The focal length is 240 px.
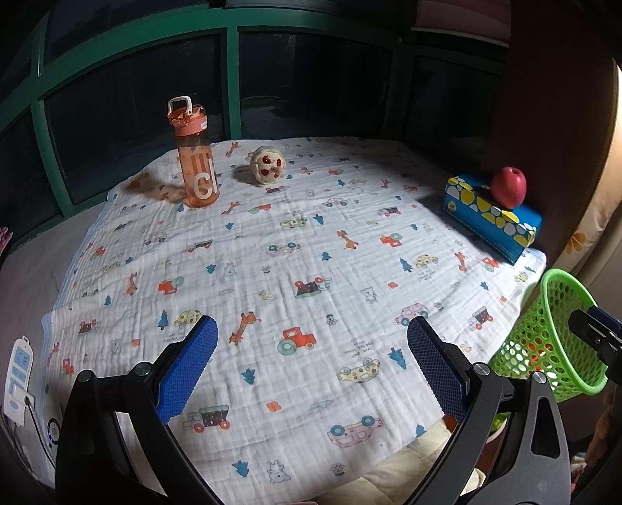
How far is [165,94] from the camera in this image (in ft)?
1.49

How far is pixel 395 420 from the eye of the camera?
7.56 inches

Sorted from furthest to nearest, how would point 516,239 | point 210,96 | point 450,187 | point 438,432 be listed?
1. point 210,96
2. point 450,187
3. point 516,239
4. point 438,432

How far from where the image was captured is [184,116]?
333 mm

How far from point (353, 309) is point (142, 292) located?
1.047 feet

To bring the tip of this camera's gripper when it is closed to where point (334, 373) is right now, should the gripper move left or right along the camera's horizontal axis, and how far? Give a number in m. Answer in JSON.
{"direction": "right", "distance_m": 0.024}

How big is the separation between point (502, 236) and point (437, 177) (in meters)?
0.34

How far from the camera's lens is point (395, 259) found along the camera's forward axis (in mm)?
377

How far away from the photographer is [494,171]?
1.516ft

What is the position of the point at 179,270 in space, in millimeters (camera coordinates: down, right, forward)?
(30, -212, 339)

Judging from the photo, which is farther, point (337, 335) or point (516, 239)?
point (516, 239)

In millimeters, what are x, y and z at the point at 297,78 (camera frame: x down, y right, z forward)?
(-527, -46, 592)

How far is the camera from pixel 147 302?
11.34 inches

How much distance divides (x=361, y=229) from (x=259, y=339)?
266 mm

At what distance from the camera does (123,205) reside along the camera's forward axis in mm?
474

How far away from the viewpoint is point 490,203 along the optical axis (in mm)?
374

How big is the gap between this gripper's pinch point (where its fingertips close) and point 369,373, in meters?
0.16

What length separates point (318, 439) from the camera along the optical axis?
0.18 metres

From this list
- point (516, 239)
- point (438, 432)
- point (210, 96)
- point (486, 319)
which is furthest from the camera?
point (210, 96)

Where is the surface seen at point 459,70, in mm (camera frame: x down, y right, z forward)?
(-598, 485, 505)

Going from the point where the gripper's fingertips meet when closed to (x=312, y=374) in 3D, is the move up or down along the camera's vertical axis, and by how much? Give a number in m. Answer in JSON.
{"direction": "down", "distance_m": 0.101}

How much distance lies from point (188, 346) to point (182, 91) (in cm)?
68.7

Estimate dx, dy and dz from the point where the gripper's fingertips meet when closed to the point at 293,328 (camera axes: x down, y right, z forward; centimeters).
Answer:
(6.0, -2.4, 15.0)

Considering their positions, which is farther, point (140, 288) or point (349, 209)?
point (349, 209)

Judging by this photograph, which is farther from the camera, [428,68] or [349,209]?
[428,68]

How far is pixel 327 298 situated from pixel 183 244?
26.9 cm

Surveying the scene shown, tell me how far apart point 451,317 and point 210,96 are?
0.75 m
